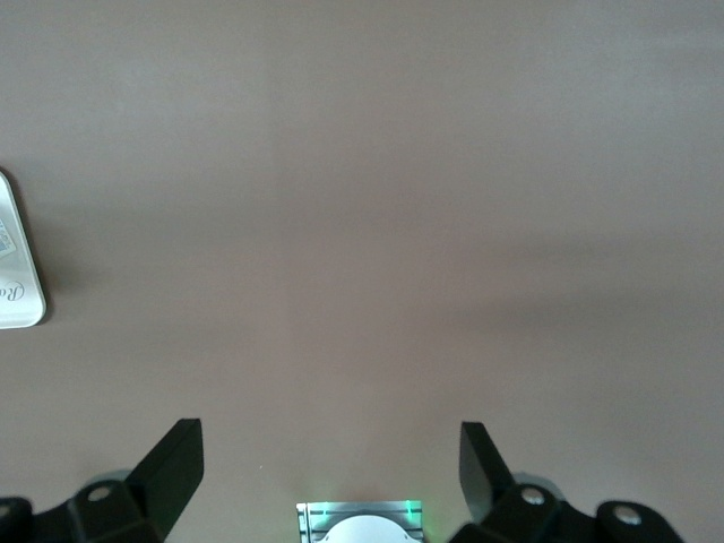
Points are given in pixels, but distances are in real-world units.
<question>Distance of the spot at pixel (188, 428) relative to the spot at pixel (218, 203)? Use a full sentence.</question>
<answer>The segment joining the spot at pixel (218, 203) and the spot at pixel (188, 428) has a length of 456 mm.</answer>
<question>Guess how far the spot at pixel (241, 174) is from the lens. Use a full sentence.</question>
<answer>The camera's distance to the spot at pixel (241, 174) comes out to 544 mm.</answer>
<question>What's the depth of the spot at pixel (606, 217) in this frame? Use a full sentence.</question>
<answer>Along the camera's viewing axis, the spot at pixel (606, 217) is 553 mm out.</answer>
<question>What distance is the spot at pixel (218, 203) from the camera at? Use a full sentence.</question>
<answer>The camera sees the spot at pixel (218, 203) at a depth of 554 mm.</answer>
<question>If I'm looking through this camera, how far away is the spot at pixel (515, 506)? Use a full sentence.</question>
<answer>The spot at pixel (515, 506) sits 102 mm from the camera.</answer>
